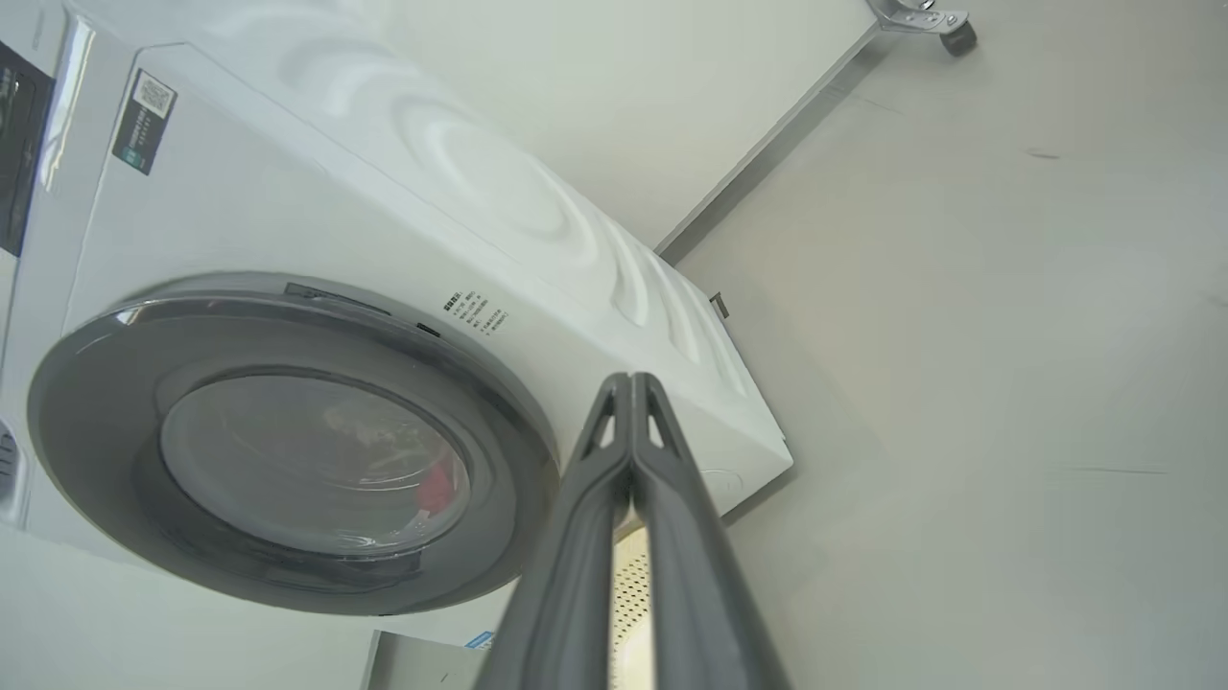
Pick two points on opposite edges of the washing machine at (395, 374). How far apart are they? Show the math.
Actual size ≈ 72.7 cm
Endpoints: (395, 53), (395, 631)
Size in pixels = 631 − 53 = 578 px
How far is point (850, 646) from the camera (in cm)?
44.4
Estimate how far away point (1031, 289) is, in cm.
46.8
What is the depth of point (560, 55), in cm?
79.2
